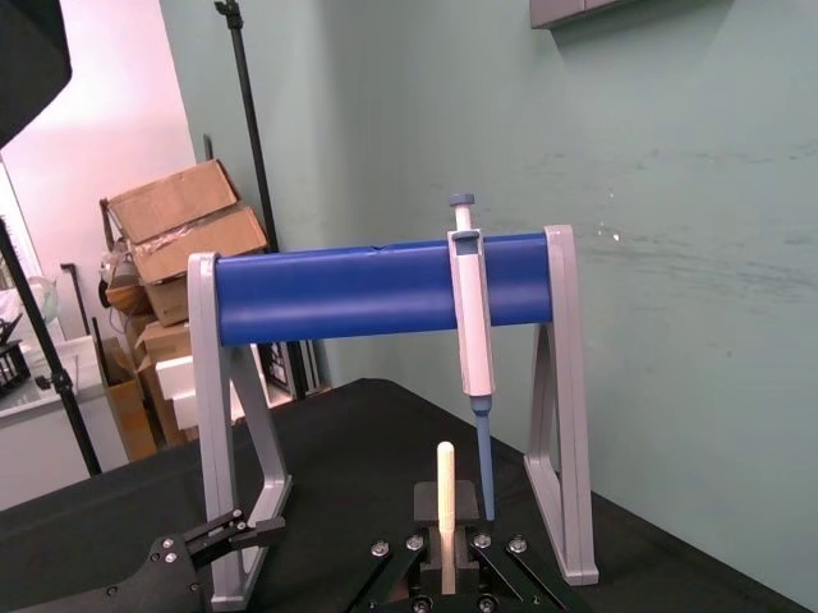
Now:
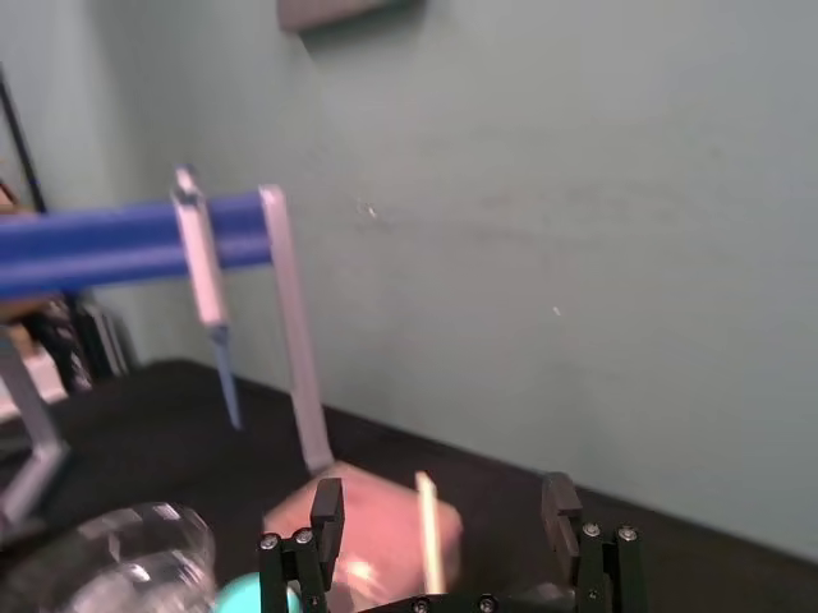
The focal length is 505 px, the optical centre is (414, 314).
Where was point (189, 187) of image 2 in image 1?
[469, 227]
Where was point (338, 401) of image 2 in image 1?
hidden
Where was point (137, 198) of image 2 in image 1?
[344, 201]
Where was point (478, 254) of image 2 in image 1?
[767, 304]
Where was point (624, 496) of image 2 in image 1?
out of view
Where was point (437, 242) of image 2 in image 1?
[705, 281]
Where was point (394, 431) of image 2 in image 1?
[666, 537]
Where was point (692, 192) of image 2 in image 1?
out of view
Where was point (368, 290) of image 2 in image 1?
[596, 325]
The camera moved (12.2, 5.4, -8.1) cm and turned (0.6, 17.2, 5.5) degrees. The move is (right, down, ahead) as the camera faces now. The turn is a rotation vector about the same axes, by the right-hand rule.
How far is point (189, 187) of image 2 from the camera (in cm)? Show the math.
In image 1: (469, 227)
Lens distortion: small
With the camera's turn undone = (469, 227) rotated by (-0.6, -17.2, -5.5) degrees = (308, 234)
Parallax in x = 308 - 189 = 119 px
Pixels from centre = 308 - 414 = -106 px
Depth = (focal length × move right - pixels from centre × move ahead) / parallax = (505 × 12.2 - (-106) × (-8.1)) / 119 = (6161 - 858.6) / 119 = 5302.4 / 119 = 44.6 cm
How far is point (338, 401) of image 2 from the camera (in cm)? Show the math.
In image 1: hidden, so can't triangulate
Estimated depth ≈ 106.4 cm
